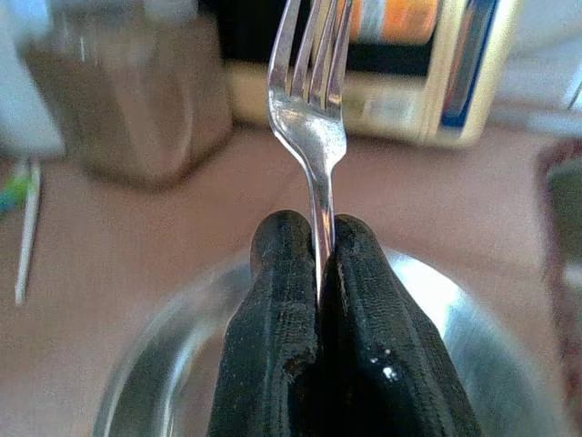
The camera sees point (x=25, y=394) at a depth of 17.1 cm.
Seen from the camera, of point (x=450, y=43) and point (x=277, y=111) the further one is point (x=450, y=43).
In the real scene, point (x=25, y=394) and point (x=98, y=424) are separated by 4.3 cm, point to point.
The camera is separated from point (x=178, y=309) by 18.8 cm.
